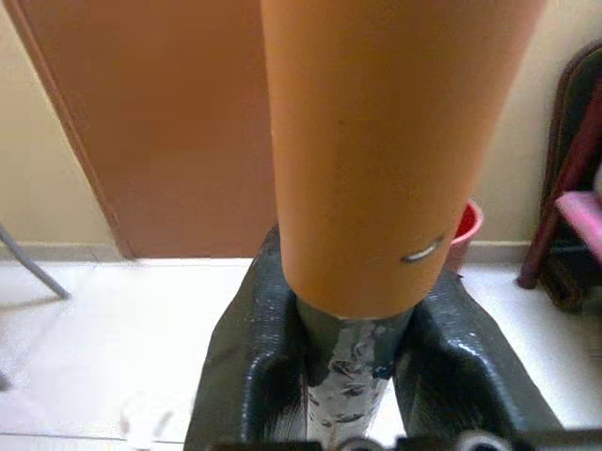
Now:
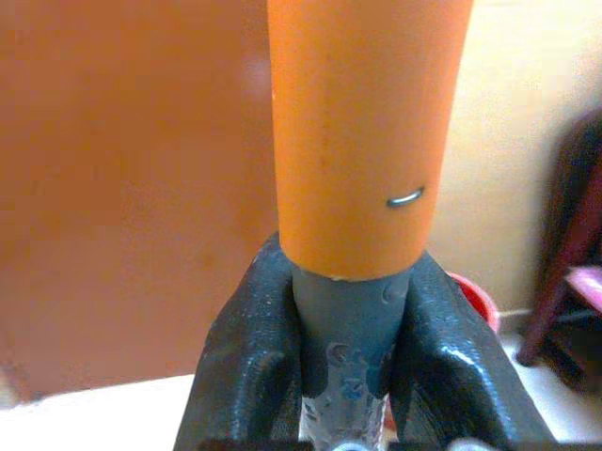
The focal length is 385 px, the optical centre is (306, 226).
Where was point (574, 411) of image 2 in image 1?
[555, 324]
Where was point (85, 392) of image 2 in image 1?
[166, 259]
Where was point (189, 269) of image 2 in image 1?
[244, 167]
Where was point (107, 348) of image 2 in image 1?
[183, 225]
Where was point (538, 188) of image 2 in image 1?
[550, 122]
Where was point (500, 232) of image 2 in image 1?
[513, 164]
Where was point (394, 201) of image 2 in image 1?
moved
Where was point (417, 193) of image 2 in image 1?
moved
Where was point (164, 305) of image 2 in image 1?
[224, 196]
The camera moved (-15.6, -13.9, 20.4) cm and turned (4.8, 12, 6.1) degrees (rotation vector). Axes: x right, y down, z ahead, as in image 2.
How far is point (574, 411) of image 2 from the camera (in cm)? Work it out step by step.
Same point in image 1: (555, 324)
Lens distortion: small
With the camera's turn undone = (555, 324) rotated by (-4.8, -12, -6.1) degrees = (466, 326)
Shift in x = 466 - 574 = -108 px
Pixels from centre = 466 - 306 = 160 px
Depth = (focal length · move right - pixels from centre · move ahead) / shift = (385 · (-15.6) - 160 · 20.4) / (-108) = (-6006 - 3264) / (-108) = -9270 / (-108) = 85.8 cm
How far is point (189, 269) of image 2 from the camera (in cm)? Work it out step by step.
Same point in image 1: (244, 167)
Lens distortion: small
With the camera's turn undone = (244, 167) rotated by (-4.8, -12, -6.1) degrees = (153, 209)
Shift in y = 209 - 269 = -60 px
Pixels from centre = 209 - 226 = -17 px
Depth = (focal length · move down - pixels from centre · move ahead) / shift = (385 · (-13.9) - (-17) · 20.4) / (-60) = (-5351.5 - (-346.8)) / (-60) = -5004.7 / (-60) = 83.4 cm
